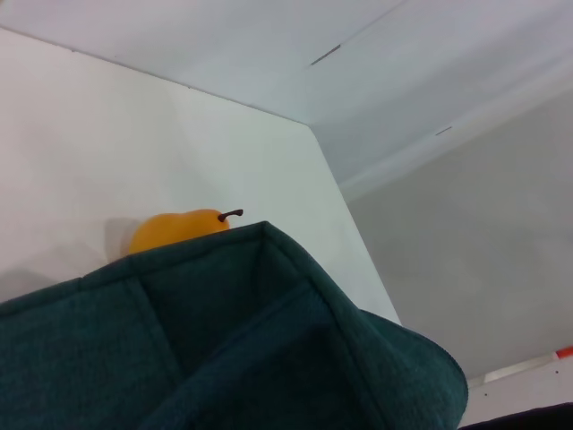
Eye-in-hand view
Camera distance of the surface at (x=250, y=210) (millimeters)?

Somewhere near 628 millimeters.

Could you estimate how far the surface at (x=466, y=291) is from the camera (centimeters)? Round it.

159 centimeters, roughly.

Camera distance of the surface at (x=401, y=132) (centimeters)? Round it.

It's about 117 centimeters away.

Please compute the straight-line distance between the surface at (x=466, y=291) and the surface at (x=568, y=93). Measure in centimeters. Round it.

My estimate is 60 centimeters.

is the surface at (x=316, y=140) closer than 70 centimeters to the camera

no

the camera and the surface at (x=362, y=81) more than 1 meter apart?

no

